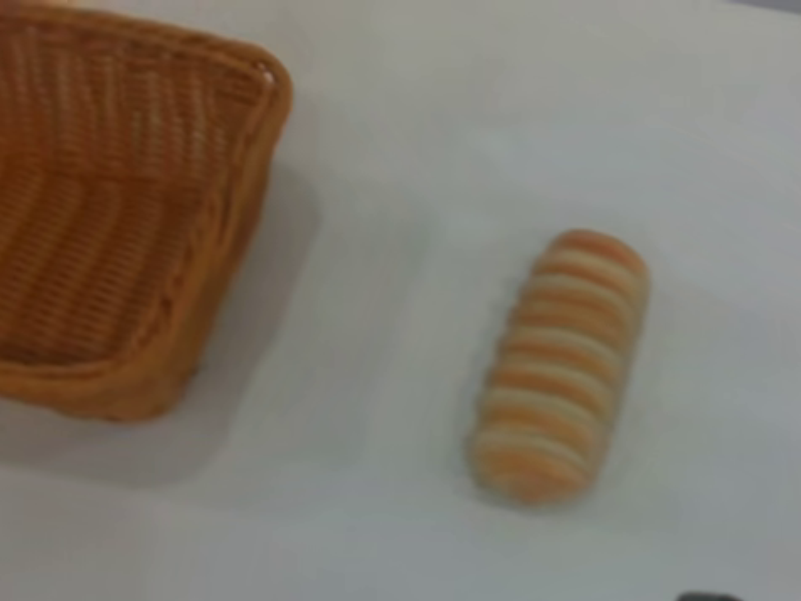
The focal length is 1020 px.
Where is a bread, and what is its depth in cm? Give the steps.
Location: (561, 364)
Edges: (519, 504), (600, 233)
Size in the image = sqrt((600 - 519)**2 + (504 - 233)**2) = 283 px
Actual size ~ 14.1 cm
Depth = focal length * actual size / size in the image = 1020 * 14.1 / 283 = 50.8 cm
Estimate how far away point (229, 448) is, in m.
0.50
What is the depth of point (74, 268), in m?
0.53
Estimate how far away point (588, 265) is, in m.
0.49
